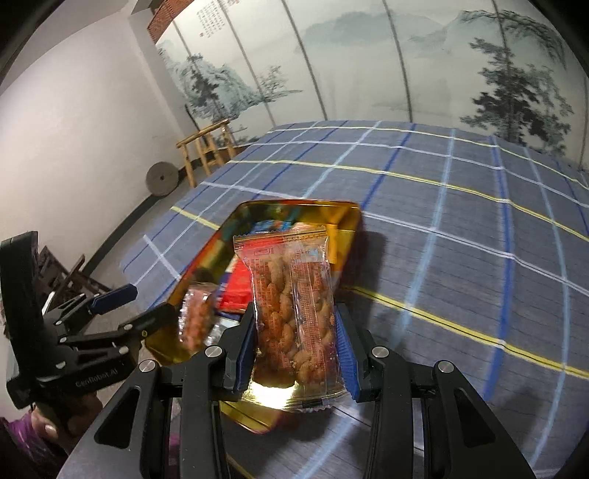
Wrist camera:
Work out which of the spot at [281, 318] and the spot at [392, 160] is closer to the camera.

spot at [281, 318]

Checking: how far is the spot at [140, 86] from my camera right now in millimeters? Just the number.

1854

How much distance separates the camera from the spot at [254, 134] in millimeters? Just the number.

1671

Determine whether the spot at [411, 112] is positioned farther from the camera than the spot at [173, 160]. (Y/N)

N

Please compute the straight-line distance between the spot at [140, 86] and the spot at [411, 112]. Report lengths in millimeters. Just the number.

3169

What's the distance to the spot at [153, 393] from the camera position in millimeters? Just the number.

51

How far is the spot at [392, 160] located from the spot at [173, 160] in millimeters? Just the number.

3242

